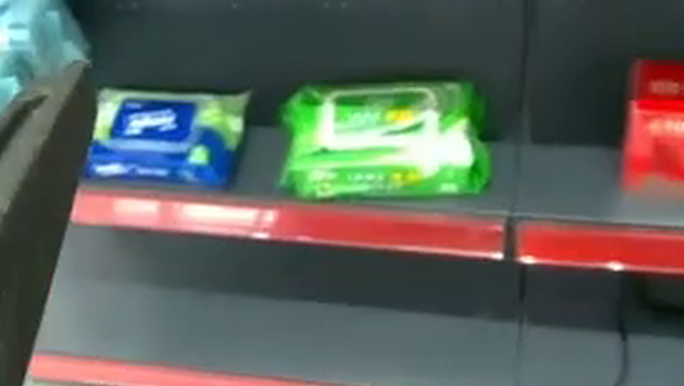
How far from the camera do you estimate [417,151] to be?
0.78 m

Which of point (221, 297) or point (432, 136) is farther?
point (221, 297)

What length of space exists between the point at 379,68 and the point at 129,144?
0.29m

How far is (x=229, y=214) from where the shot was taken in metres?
0.85

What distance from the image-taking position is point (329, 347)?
3.746ft

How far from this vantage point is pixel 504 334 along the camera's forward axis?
110.3 cm

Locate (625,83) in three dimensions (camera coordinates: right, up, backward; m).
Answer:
(0.304, 0.117, -0.863)

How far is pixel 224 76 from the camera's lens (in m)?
0.98

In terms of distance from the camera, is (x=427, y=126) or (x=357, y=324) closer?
(x=427, y=126)

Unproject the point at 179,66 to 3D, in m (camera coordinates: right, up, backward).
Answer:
(-0.205, 0.157, -1.000)

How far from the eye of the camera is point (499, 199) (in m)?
0.80

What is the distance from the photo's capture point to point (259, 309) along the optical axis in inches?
46.85

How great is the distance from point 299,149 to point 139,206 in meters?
0.20

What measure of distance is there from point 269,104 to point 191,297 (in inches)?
15.96

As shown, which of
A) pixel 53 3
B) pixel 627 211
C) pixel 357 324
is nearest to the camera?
pixel 627 211

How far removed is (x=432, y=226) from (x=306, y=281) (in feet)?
1.40

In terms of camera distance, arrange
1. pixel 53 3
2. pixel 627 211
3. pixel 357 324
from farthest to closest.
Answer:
pixel 357 324 > pixel 53 3 > pixel 627 211

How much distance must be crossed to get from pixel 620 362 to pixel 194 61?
66.8cm

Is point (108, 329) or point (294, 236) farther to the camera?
point (108, 329)

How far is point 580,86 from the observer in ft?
2.87

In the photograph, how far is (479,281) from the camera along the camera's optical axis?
1146 millimetres

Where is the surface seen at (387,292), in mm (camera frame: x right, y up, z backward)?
(62, -141, -1166)

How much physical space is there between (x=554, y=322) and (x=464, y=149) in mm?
427
